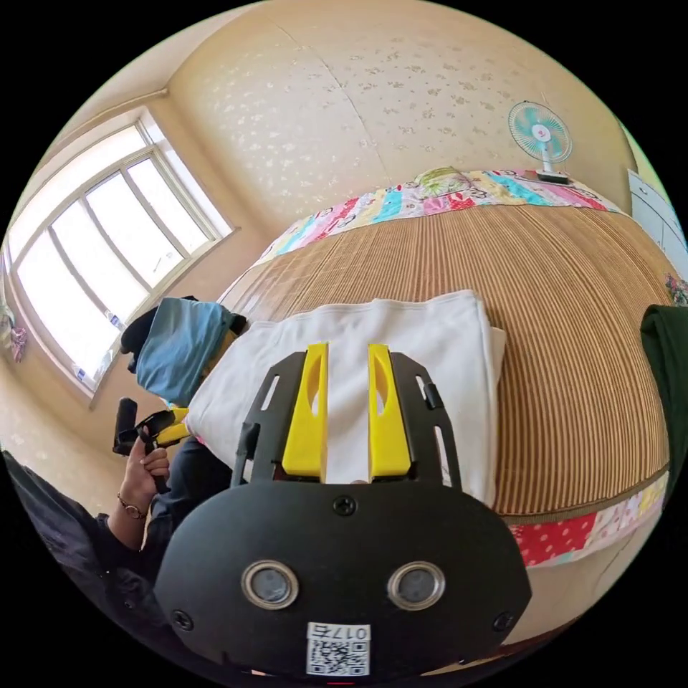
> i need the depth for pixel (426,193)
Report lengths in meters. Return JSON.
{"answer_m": 0.856}
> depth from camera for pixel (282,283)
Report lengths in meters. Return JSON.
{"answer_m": 0.744}
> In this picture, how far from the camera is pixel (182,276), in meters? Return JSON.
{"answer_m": 1.263}
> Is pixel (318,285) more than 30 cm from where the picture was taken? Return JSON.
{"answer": true}
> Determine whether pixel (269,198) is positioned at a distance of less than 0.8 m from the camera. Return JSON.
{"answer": false}
